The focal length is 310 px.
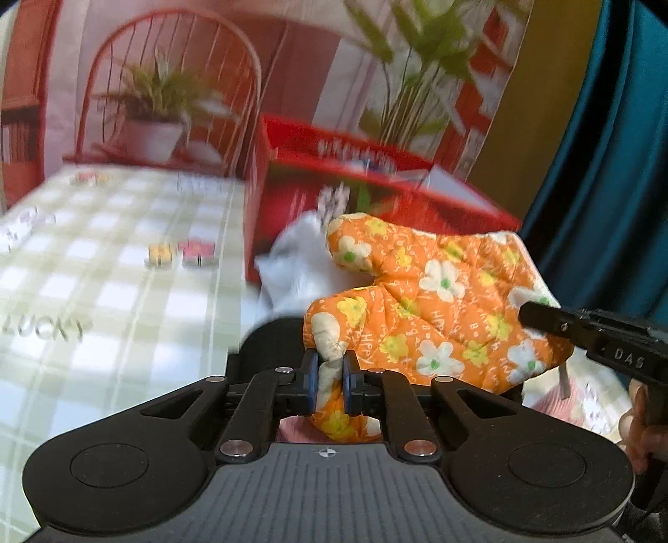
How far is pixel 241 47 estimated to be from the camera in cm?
44.8

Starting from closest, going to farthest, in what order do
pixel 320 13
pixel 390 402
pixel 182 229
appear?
pixel 390 402, pixel 182 229, pixel 320 13

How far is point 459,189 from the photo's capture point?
425 mm

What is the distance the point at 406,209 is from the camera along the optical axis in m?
0.278

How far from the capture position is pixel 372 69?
0.503m

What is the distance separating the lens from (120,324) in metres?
0.202

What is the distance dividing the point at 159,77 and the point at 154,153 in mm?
164

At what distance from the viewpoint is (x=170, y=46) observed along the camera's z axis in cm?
41.6

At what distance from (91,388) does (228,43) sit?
589 millimetres

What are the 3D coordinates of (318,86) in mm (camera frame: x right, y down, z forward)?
(-17, -371, 517)

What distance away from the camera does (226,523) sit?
3.8 cm

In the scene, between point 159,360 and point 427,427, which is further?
point 159,360

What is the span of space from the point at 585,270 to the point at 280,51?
0.743 metres

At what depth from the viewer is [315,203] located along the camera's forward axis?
25.5 centimetres

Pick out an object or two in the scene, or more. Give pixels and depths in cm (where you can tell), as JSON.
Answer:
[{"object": "black eye mask", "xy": [272, 338]}, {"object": "orange quilted oven mitt", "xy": [439, 301]}, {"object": "pink knitted cloth", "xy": [555, 397]}, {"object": "box", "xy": [376, 196], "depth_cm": 26.4}, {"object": "white cloth", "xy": [297, 259], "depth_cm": 24.1}]

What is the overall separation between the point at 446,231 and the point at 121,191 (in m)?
0.425

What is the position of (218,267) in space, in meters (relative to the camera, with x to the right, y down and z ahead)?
(-0.107, -0.011, 0.294)

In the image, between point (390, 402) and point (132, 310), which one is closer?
point (390, 402)
